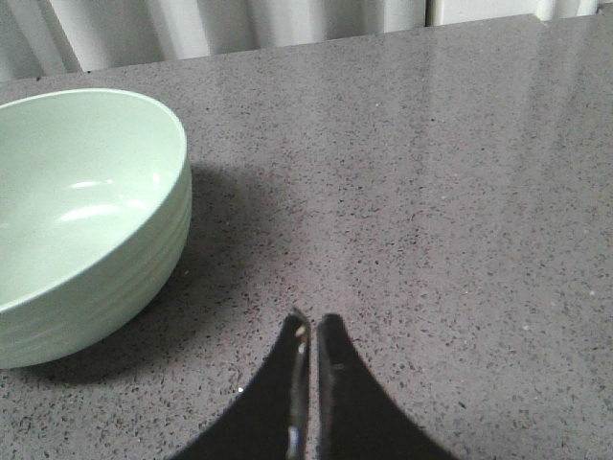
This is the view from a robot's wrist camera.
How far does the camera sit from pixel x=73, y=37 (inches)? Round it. Roughly 23in.
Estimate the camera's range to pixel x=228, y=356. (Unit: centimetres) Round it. Roughly 27cm.
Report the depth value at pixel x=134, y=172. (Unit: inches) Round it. Roughly 14in.
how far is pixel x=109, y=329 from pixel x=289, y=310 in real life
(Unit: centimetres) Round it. Roughly 10cm.
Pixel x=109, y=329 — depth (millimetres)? Roughly 250mm.
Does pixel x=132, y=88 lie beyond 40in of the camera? No.
